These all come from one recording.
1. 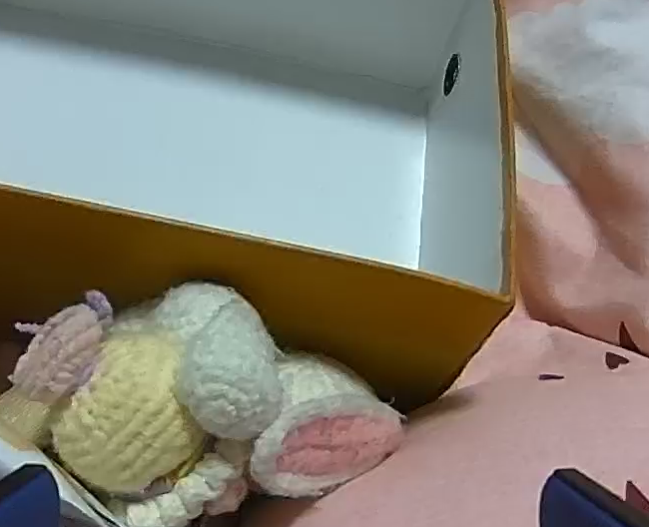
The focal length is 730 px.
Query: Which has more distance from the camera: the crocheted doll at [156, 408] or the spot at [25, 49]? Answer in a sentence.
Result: As for the spot at [25, 49] and the crocheted doll at [156, 408], the farther away is the spot at [25, 49].
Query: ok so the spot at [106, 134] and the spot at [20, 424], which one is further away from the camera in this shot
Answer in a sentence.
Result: When the spot at [106, 134] and the spot at [20, 424] are compared by camera distance, the farther is the spot at [106, 134].
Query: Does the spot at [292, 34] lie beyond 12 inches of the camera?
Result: Yes.
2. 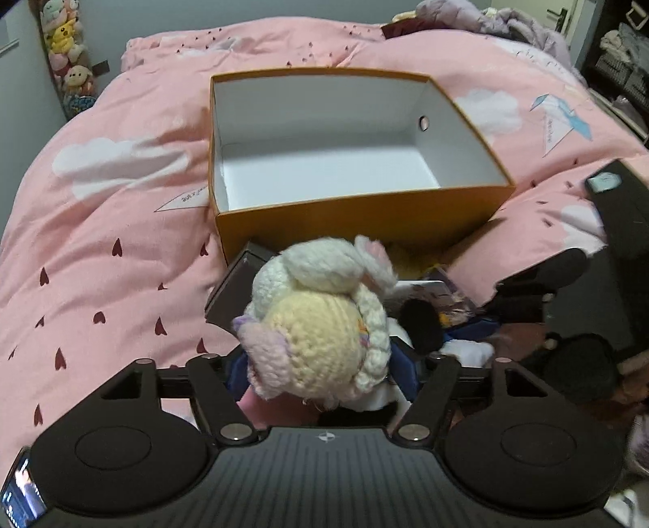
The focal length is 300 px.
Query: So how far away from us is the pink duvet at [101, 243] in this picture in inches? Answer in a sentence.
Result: The camera depth at the pink duvet at [101, 243] is 7.8 inches.
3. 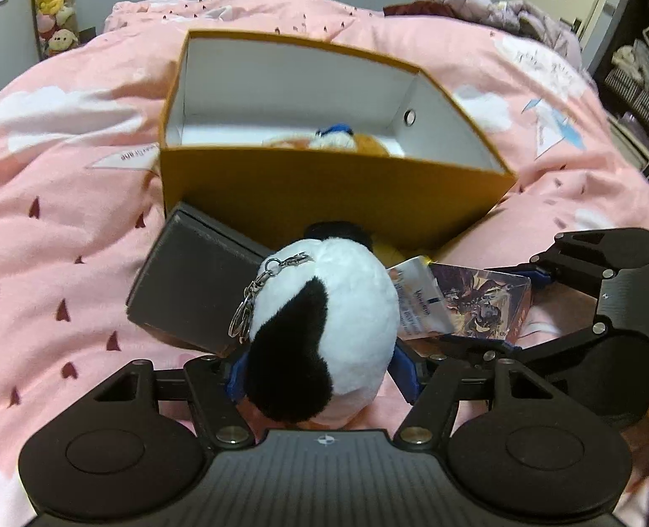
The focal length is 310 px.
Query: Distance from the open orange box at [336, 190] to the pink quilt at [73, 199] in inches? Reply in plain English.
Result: Straight-line distance, the pink quilt at [73, 199] to the open orange box at [336, 190]: 7.5 inches.
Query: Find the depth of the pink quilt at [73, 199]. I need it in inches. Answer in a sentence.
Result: Along the camera's viewing axis, the pink quilt at [73, 199] is 6.5 inches out.
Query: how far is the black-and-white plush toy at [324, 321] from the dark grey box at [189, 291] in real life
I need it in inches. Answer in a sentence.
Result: The distance from the dark grey box at [189, 291] to the black-and-white plush toy at [324, 321] is 3.7 inches.
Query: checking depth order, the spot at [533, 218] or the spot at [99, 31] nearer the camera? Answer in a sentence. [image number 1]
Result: The spot at [533, 218] and the spot at [99, 31] differ in depth, and the closer of them is the spot at [533, 218].
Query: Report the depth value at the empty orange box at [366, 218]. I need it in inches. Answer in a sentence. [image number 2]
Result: The distance from the camera to the empty orange box at [366, 218] is 10.1 inches.
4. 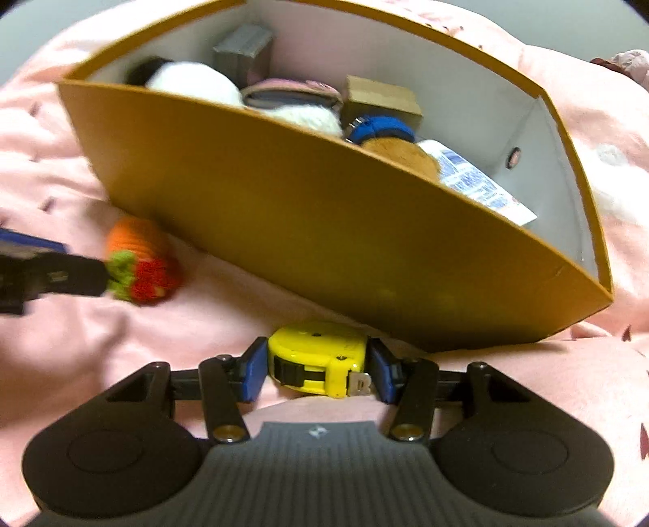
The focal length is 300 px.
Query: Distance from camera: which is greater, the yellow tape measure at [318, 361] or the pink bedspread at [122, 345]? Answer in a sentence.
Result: From the camera's viewpoint, the farther of the yellow tape measure at [318, 361] and the pink bedspread at [122, 345] is the pink bedspread.
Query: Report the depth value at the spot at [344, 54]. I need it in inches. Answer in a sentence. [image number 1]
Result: The z-distance from the camera to the spot at [344, 54] is 16.2 inches.
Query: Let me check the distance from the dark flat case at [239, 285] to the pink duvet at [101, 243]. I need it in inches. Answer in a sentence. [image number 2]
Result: Going straight from the dark flat case at [239, 285] to the pink duvet at [101, 243] covers 5.0 inches.
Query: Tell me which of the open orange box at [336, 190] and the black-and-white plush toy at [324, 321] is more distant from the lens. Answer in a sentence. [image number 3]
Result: Of the pair the open orange box at [336, 190] and the black-and-white plush toy at [324, 321], the one farther out is the open orange box.
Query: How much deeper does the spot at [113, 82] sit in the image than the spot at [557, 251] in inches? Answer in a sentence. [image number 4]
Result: Relative to the spot at [557, 251], the spot at [113, 82] is further back by 2.2 inches.
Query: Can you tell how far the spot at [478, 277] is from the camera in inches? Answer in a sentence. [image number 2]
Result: The estimated depth of the spot at [478, 277] from the camera is 10.9 inches.
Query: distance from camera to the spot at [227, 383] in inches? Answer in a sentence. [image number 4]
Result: Measured from the camera, the spot at [227, 383] is 3.1 inches away.
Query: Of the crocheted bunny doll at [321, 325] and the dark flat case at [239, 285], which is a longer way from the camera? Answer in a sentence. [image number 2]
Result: Looking at the crocheted bunny doll at [321, 325] and the dark flat case at [239, 285], the one further back is the dark flat case.
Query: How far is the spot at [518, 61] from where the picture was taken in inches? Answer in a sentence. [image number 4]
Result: The camera sees the spot at [518, 61] at a depth of 10.1 inches.
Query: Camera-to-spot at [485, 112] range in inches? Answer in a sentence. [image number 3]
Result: Measured from the camera, the spot at [485, 112] is 14.1 inches away.
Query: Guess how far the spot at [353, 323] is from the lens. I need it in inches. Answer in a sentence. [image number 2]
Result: The camera sees the spot at [353, 323] at a depth of 4.8 inches.
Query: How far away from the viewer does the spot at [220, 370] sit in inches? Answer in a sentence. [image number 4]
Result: The spot at [220, 370] lies at roughly 3.5 inches from the camera.
